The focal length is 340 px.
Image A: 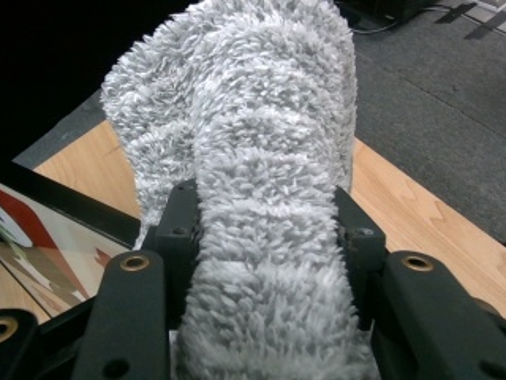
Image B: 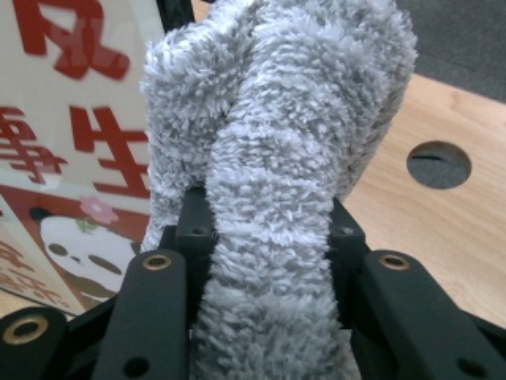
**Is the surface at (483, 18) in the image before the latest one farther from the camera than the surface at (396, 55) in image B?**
yep

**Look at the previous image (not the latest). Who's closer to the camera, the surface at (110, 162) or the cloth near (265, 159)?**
cloth near (265, 159)

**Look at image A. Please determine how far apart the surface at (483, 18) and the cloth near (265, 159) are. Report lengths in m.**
1.724

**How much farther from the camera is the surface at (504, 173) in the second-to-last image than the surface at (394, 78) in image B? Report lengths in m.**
0.996

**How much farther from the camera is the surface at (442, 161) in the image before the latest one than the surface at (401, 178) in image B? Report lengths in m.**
0.834

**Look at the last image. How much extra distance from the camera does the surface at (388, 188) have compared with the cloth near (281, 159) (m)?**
0.228

